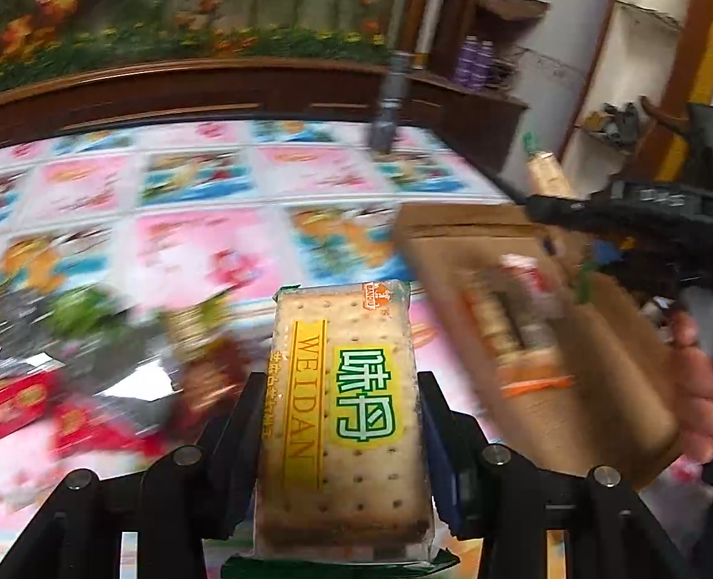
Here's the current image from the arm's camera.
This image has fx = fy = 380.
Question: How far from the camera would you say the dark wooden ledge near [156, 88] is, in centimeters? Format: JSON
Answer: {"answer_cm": 94.3}

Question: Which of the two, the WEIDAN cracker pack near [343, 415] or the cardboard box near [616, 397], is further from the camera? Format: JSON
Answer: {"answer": "cardboard box"}

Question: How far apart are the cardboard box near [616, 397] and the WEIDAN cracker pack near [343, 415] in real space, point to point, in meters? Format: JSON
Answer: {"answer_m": 0.283}

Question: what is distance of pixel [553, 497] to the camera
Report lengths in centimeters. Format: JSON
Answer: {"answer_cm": 6.6}

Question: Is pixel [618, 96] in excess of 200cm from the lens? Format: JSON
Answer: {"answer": false}

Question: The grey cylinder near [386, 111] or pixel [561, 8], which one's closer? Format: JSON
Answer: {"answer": "grey cylinder near [386, 111]"}

